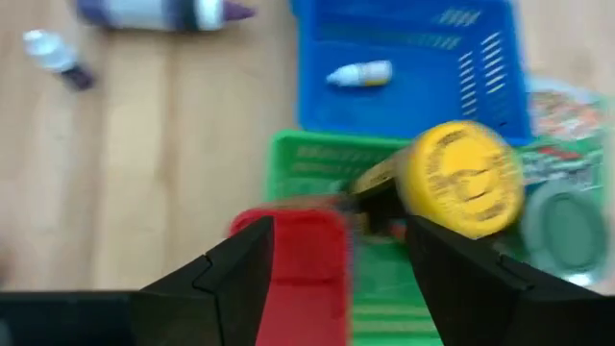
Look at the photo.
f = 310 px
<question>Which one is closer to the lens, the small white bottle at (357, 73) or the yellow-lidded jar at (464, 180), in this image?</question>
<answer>The yellow-lidded jar</answer>
